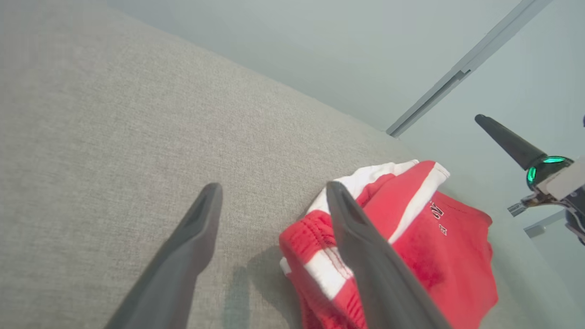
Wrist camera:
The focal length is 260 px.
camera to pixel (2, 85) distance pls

5.4 inches

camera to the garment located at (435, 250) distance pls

7.6 inches

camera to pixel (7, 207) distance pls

4.2 inches

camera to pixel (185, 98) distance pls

8.6 inches

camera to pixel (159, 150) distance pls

6.7 inches

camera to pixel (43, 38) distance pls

7.1 inches

